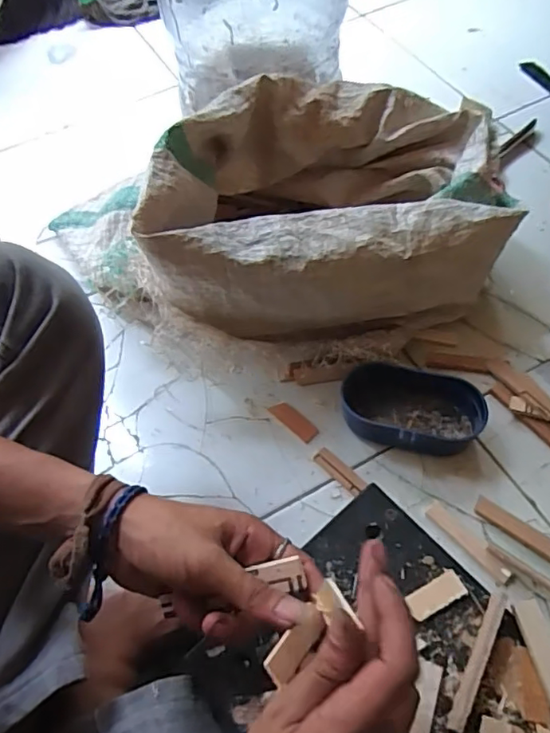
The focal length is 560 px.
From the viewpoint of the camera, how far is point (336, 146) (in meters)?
0.713

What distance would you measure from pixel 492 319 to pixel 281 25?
17.05 inches

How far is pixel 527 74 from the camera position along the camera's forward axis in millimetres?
973

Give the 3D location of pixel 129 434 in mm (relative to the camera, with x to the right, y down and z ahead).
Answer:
(-173, 81, 670)

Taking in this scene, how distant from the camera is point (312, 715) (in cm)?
27.9

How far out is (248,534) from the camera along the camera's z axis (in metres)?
0.365

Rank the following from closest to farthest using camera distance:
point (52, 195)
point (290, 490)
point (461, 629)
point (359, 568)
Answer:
point (359, 568)
point (461, 629)
point (290, 490)
point (52, 195)

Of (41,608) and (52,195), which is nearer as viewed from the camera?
(41,608)

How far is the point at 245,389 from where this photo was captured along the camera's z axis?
686 mm

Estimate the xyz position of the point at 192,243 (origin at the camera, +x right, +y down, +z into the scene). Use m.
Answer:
(-0.080, -0.120, 0.550)

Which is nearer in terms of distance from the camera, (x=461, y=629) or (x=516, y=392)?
(x=461, y=629)

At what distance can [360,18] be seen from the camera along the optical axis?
1.093 meters

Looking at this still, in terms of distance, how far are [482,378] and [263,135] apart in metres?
0.393

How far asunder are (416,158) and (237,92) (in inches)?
10.03

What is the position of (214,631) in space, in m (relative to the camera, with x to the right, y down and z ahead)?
(-0.035, 0.156, 0.333)

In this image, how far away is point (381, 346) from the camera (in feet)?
2.151

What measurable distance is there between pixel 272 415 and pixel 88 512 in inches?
13.16

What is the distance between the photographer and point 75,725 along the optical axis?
405 mm

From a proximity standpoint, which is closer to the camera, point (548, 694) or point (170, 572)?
point (170, 572)

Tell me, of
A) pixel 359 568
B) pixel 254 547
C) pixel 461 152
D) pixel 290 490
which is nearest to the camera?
pixel 359 568

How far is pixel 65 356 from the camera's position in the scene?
43.2 centimetres

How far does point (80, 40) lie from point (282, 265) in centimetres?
85.7

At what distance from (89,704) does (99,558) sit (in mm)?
138
